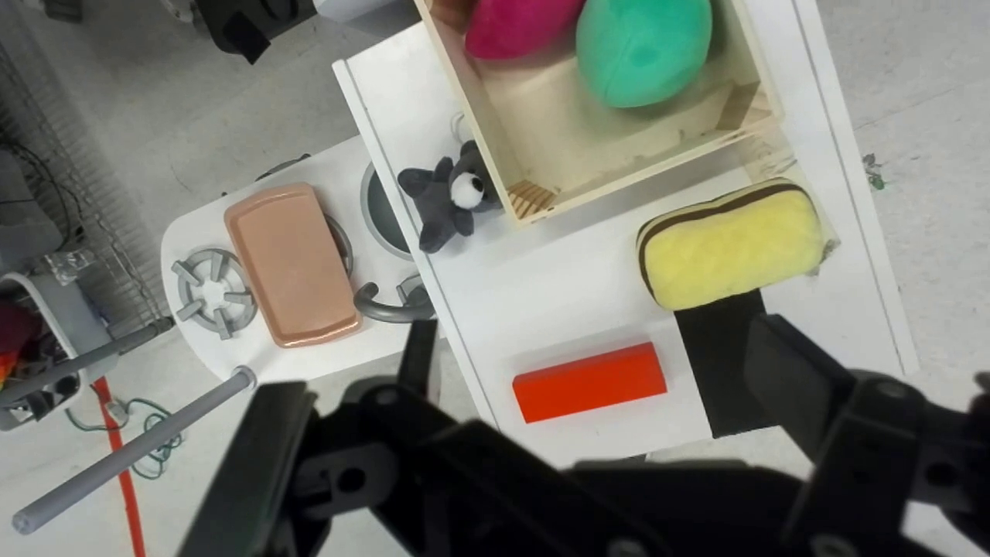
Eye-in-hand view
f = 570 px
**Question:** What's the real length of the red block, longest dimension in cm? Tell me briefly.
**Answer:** Maybe 9.1 cm.

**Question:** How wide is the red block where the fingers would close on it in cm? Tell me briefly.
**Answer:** Something like 3.2 cm.

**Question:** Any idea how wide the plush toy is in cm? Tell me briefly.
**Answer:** Just about 5.1 cm.

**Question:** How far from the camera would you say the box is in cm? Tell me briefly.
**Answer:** It's 33.1 cm away.

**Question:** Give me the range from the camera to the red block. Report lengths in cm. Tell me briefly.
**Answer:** About 35.2 cm from the camera.

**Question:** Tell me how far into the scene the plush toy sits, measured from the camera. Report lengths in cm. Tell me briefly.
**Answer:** Somewhere near 27.9 cm.

